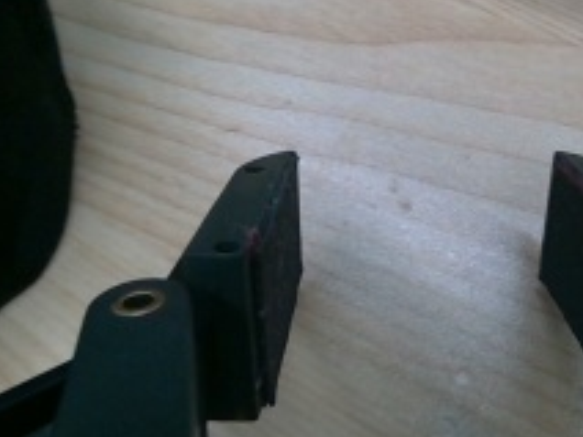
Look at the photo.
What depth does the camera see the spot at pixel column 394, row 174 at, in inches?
5.0 inches, roughly.
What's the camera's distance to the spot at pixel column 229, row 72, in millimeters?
It's roughly 146 millimeters from the lens.
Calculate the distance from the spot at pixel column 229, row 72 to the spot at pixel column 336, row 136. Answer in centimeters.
I'd say 3.3 centimeters.
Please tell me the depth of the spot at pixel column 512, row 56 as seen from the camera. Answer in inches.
The depth is 5.3 inches.
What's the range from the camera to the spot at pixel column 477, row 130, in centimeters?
Roughly 12.8 centimeters from the viewpoint.
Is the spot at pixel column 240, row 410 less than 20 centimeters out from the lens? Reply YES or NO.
YES
